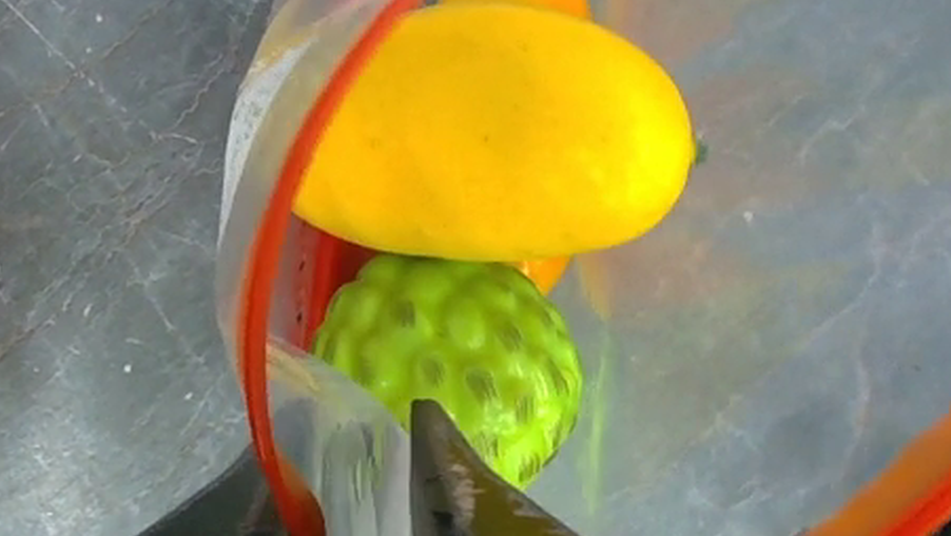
(1) How far off are the gripper fingertips from the yellow fruit at x=507, y=134? Answer in a sentence.
Solution: I estimate 3.0 in.
